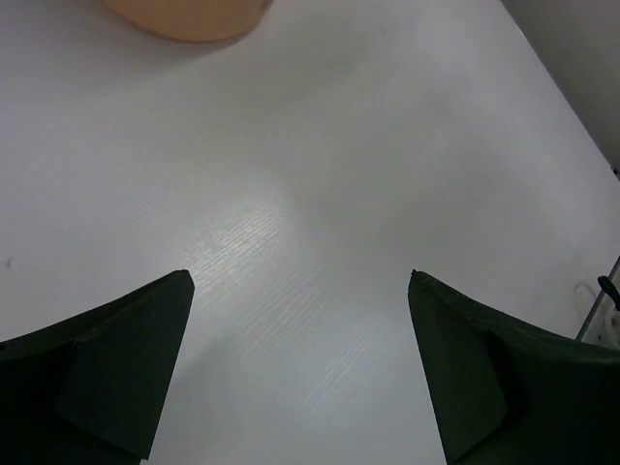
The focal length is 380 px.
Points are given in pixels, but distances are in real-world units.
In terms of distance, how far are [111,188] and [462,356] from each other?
30.3 centimetres

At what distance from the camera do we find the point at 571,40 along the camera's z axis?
63.8cm

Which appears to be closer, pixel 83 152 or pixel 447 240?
pixel 83 152

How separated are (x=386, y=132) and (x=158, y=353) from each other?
388 mm

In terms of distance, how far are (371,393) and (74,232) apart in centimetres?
29.9

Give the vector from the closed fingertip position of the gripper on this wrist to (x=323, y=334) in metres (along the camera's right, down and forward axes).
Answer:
(0.016, 0.078, 0.211)

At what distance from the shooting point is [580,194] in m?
0.587

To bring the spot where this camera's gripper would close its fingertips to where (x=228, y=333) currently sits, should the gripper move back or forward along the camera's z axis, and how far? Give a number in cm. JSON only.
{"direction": "forward", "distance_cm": 17.5}

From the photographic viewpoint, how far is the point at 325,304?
36.8 cm

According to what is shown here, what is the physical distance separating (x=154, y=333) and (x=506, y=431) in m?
0.097

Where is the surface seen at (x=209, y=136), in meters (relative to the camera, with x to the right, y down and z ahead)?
(-0.097, -0.090, 0.355)

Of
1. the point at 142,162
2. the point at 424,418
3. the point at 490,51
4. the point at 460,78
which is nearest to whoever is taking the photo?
the point at 142,162

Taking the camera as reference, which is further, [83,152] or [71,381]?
[83,152]

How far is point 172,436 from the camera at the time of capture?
11.47 inches

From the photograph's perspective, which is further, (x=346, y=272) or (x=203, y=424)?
(x=346, y=272)

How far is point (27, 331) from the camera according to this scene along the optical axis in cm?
26.8

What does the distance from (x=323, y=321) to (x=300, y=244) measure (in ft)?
0.250

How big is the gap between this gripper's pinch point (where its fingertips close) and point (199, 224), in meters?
0.209

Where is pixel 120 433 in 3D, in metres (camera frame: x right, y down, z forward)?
(-0.050, 0.052, 0.097)

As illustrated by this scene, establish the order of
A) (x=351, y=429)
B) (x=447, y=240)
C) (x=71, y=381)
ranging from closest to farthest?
1. (x=71, y=381)
2. (x=351, y=429)
3. (x=447, y=240)

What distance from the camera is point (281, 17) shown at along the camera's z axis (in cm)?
41.9

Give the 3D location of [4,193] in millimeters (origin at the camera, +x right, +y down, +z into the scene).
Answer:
(-230, -29, 279)

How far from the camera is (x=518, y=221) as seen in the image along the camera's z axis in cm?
51.2

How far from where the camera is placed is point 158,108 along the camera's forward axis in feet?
1.115

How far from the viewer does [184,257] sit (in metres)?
0.323

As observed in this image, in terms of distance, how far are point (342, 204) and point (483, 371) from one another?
0.322 metres

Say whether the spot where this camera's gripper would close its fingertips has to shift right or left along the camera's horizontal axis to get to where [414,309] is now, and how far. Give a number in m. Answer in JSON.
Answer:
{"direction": "right", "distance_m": 0.044}
